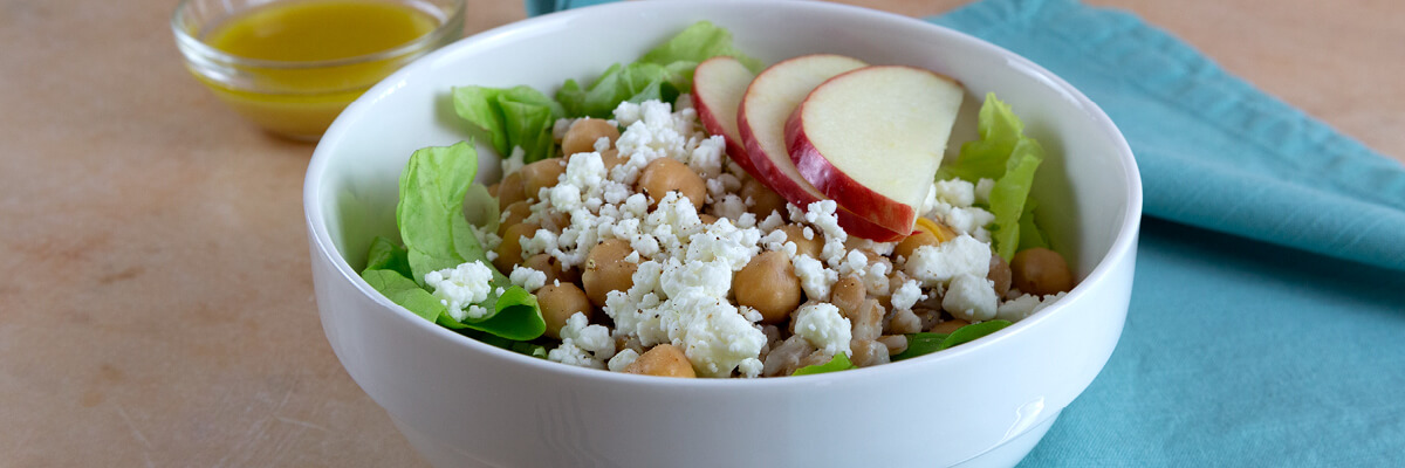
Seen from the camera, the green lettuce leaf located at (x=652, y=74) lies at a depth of 14.4 inches.
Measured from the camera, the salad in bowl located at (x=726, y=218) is 12.9 inches away.
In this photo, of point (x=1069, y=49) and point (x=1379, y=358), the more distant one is point (x=1069, y=49).
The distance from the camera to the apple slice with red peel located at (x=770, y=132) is 13.3 inches.
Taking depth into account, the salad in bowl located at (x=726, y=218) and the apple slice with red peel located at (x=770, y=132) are 0.9 inches apart.
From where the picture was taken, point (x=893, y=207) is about 12.4 inches away.
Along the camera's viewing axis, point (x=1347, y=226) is 14.3 inches out.
